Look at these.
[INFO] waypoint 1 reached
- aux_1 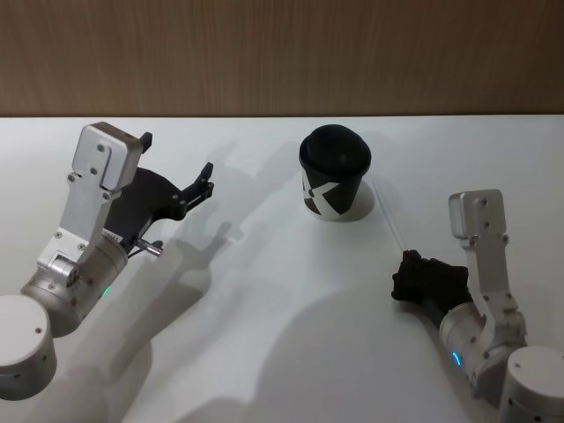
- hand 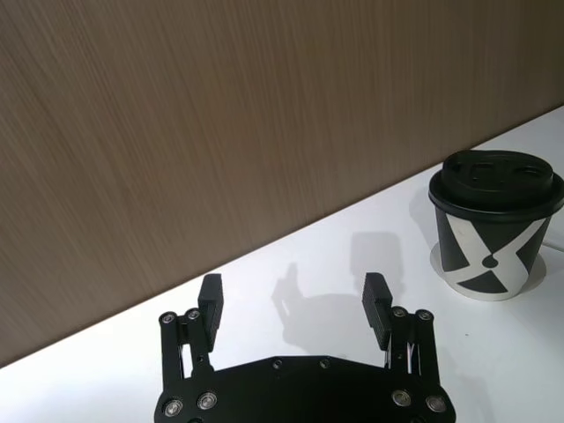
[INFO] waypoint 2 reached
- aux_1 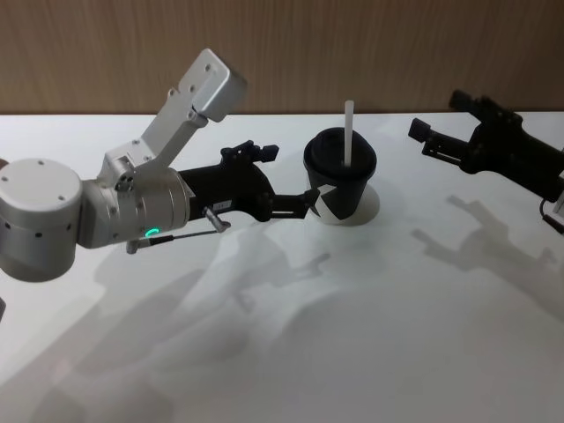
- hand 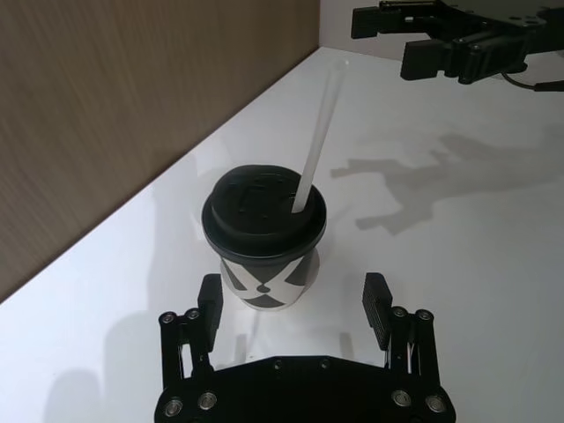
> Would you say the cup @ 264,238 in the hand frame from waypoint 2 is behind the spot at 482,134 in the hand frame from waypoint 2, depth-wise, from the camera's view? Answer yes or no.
No.
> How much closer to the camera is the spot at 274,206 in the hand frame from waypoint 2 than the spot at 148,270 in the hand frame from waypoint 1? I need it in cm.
13.4 centimetres.
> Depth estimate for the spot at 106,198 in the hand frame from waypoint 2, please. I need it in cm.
37.9 centimetres.
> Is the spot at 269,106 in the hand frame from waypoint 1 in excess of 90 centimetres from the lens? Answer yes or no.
No.
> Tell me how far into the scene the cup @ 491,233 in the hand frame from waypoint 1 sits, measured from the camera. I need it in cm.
24.0 centimetres.
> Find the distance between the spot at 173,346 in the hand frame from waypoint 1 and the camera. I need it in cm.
12.9 centimetres.
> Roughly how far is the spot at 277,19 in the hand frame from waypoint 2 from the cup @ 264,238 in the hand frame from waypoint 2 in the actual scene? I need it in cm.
46.0 centimetres.
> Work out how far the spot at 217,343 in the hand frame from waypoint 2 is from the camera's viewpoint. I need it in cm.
28.7 centimetres.
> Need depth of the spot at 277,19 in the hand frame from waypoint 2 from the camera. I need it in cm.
54.8 centimetres.
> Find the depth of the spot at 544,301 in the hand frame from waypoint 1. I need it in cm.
28.0 centimetres.
